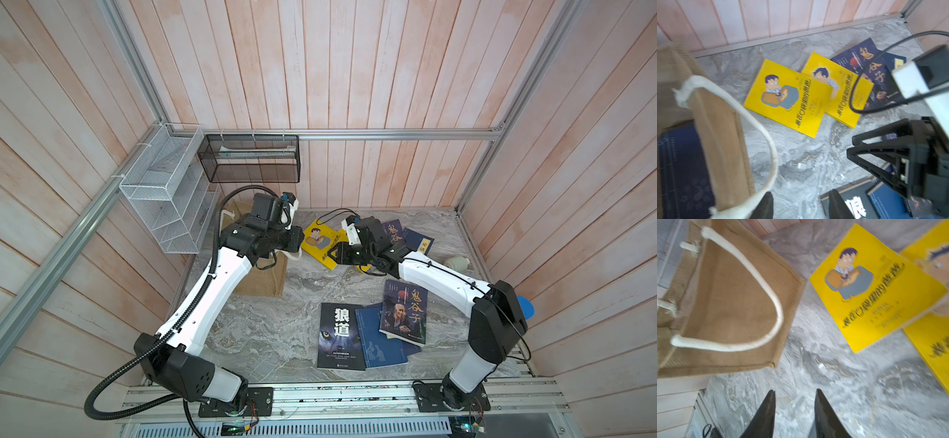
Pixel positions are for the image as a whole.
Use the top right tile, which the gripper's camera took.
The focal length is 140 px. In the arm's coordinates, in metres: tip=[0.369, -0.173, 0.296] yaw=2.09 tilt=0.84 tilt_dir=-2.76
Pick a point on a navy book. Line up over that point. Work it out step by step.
Navy book: pixel (684, 172)
Where the gripper would land: (784, 178)
Error right in the image ≈ -0.208 m
Error up in the image ≈ 0.014 m
Image right, in the arm's axes = (cos(yaw), sin(yaw)) = (cos(2.09), sin(2.09)) = (-0.496, 0.868)
Image up, in the arm's axes = (-sin(yaw), cos(yaw)) = (-0.868, -0.496)
Move = error right × image right + error up × image up = -0.208 × (-0.496, 0.868) + 0.014 × (-0.868, -0.496) = (0.091, -0.187) m
Goal = tip + move = (0.369, -0.173) + (0.091, -0.187) = (0.460, -0.360) m
Length of the move = √(0.091² + (-0.187)²) = 0.208 m
Lined up before moving (within 0.02 m)? 0.208 ≥ 0.02, so no
